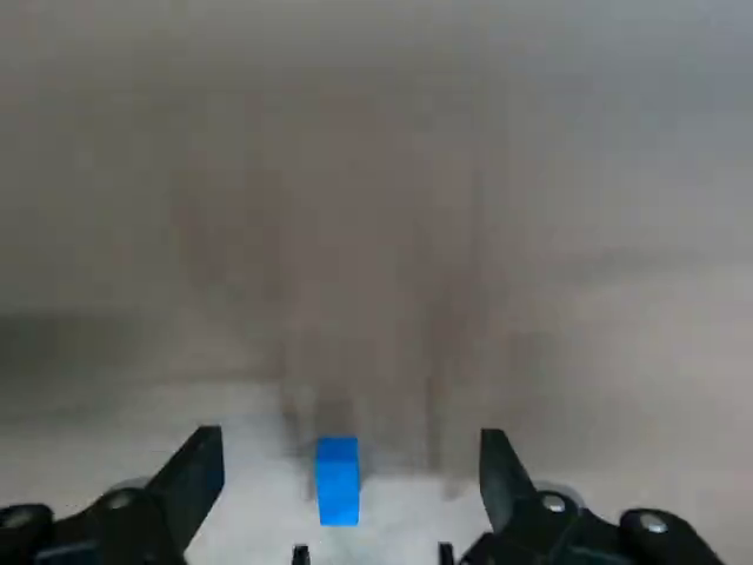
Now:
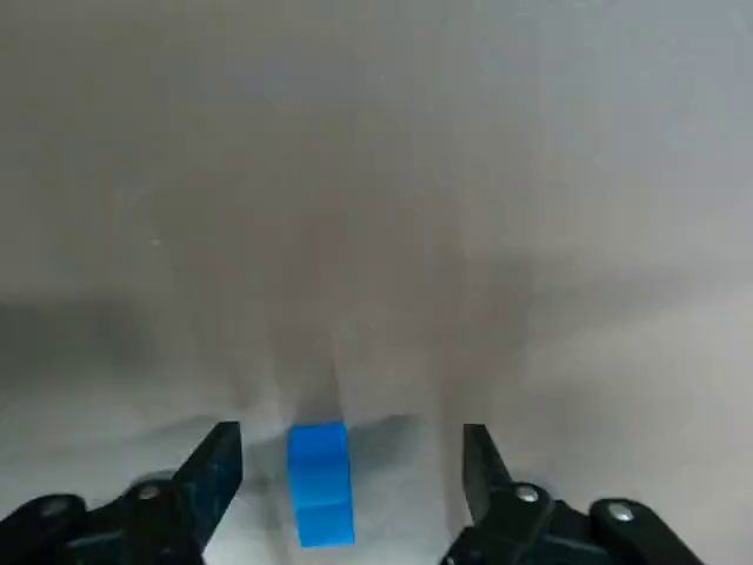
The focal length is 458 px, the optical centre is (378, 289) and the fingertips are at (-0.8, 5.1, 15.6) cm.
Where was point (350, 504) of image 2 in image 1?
[360, 496]
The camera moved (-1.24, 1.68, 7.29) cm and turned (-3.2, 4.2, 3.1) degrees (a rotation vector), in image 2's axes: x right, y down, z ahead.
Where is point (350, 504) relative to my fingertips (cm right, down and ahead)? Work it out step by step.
Same point in image 1: (360, 496)
Lens distortion: small
With the camera's turn undone = (360, 496) rotated by (3.2, -4.2, -3.1) degrees = (337, 468)
Shift in y = 468 − 504 = -36 px
Pixels from centre = 468 − 289 = 179 px
Depth = (focal length × move down − pixels from centre × move ahead) ÷ shift = (458 × 1.68 − 179 × 7.29) ÷ (-36) = (769.44 − 1304.91) ÷ (-36) = -535.47 ÷ (-36) = 14.9 cm
Right of the camera = (x − centre x) × depth ÷ focal length = (350 − 378) × 14.9 ÷ 458 = -0.9 cm
Down from the camera = (y − centre y) × depth ÷ focal length = (504 − 289) × 14.9 ÷ 458 = 7.0 cm
Offset = (right, down, depth) − fingertips = (-0.9, 7.0, 14.9) − (-0.8, 5.1, 15.6) = (-0.1, 1.9, -0.7) cm
Between the fingers? no
